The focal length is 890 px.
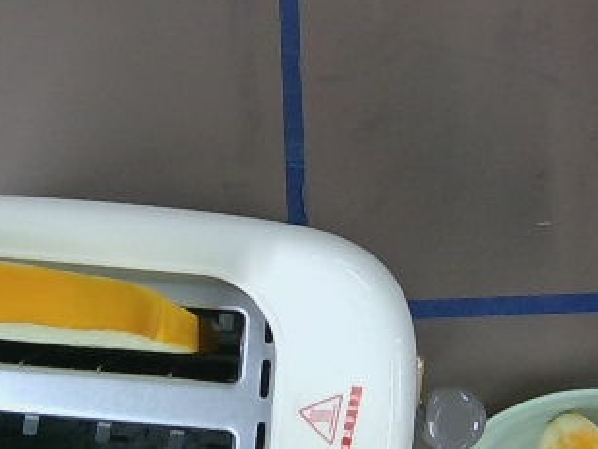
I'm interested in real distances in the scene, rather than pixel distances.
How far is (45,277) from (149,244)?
0.262ft

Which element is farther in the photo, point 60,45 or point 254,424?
point 60,45

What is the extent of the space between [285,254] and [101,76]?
0.203 metres

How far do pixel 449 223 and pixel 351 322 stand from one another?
6.92 inches

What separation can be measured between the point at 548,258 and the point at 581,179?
43mm

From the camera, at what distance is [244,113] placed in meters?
0.461

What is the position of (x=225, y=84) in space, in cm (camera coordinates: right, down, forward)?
(-3.7, -7.1, 46.1)

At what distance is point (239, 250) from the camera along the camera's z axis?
0.304 m

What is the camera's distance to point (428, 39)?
0.459 m

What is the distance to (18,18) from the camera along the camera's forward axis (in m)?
0.461

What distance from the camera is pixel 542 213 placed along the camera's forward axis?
0.462m

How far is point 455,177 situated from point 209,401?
21.1 centimetres

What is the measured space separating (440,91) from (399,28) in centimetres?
3.8

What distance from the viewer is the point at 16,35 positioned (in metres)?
0.461

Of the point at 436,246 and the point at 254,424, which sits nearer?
the point at 254,424

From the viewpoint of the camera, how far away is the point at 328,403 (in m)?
0.299

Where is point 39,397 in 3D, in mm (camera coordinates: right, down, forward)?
(-89, 60, 304)

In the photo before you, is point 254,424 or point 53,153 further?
point 53,153

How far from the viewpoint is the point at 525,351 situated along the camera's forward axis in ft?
1.523

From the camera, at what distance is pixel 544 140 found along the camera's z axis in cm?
46.1

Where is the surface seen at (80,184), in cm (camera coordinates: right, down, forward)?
(-11.3, -2.0, 46.3)
